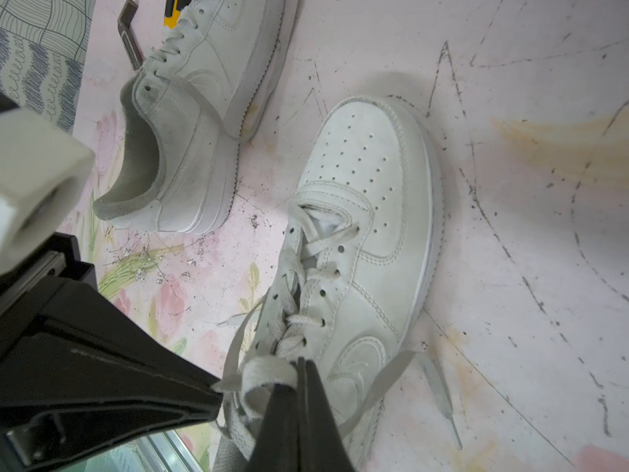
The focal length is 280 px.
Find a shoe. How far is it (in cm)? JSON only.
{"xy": [191, 91], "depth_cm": 22.5}
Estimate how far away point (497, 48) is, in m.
0.18
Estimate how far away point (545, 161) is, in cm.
16.5
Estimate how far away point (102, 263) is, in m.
0.47
